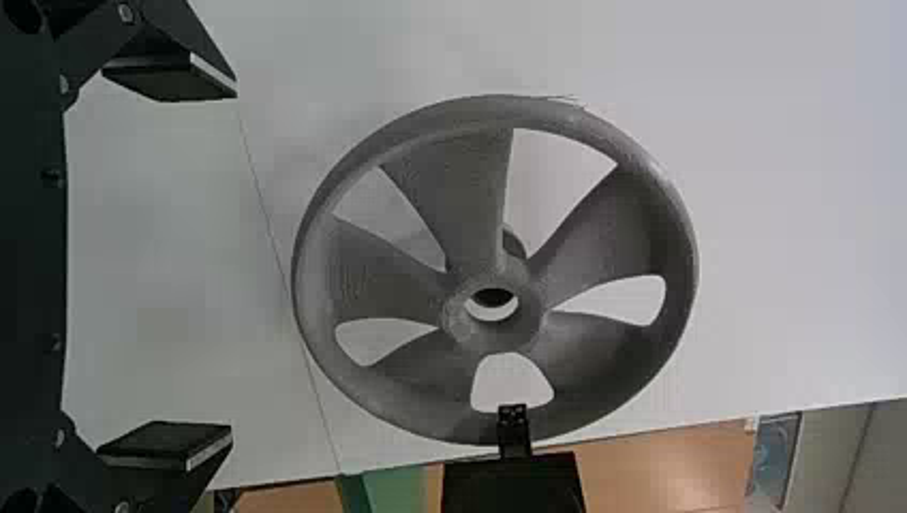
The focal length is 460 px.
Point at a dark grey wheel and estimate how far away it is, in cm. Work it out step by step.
Location: (439, 150)
Opposite edges: (293, 292), (694, 246)
Size in the image = √((694 − 293)² + (292 − 246)²) = 404 px
Actual size ≈ 26.7 cm
Depth = focal length × actual size ÷ size in the image = 460 × 26.7 ÷ 404 = 30.4 cm
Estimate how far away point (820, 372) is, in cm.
55.1
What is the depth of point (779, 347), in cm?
53.1
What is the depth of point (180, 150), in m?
0.40
